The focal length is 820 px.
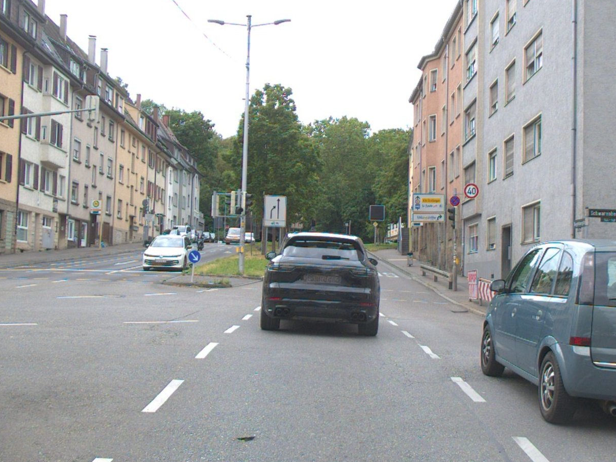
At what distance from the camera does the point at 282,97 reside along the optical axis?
4891cm

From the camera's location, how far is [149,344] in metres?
10.9

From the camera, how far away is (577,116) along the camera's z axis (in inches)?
897

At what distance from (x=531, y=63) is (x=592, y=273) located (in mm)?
23372

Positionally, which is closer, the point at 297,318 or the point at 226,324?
the point at 297,318

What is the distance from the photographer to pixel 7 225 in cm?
4734

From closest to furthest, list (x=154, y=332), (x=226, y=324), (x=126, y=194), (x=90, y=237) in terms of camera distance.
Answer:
(x=154, y=332), (x=226, y=324), (x=90, y=237), (x=126, y=194)

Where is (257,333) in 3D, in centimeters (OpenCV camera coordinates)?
(-78, 153, 1301)

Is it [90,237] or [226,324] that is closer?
[226,324]

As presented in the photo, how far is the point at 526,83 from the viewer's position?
94.0 ft

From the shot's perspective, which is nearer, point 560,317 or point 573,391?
point 573,391

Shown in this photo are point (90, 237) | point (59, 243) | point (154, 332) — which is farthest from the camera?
point (90, 237)

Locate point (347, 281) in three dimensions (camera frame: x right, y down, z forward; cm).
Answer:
(61, 73, 1271)

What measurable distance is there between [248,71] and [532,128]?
11.4 metres

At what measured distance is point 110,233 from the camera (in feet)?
231

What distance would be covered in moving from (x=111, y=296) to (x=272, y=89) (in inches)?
1170

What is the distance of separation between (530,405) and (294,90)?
42745 millimetres

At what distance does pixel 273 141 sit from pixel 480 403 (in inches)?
1574

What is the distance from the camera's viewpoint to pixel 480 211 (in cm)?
3594

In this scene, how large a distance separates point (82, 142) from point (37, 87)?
9.93m

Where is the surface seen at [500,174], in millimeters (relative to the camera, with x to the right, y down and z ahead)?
(7670, -2140, 32597)

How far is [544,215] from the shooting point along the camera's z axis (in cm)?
2603

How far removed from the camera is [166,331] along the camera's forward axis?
12.8m
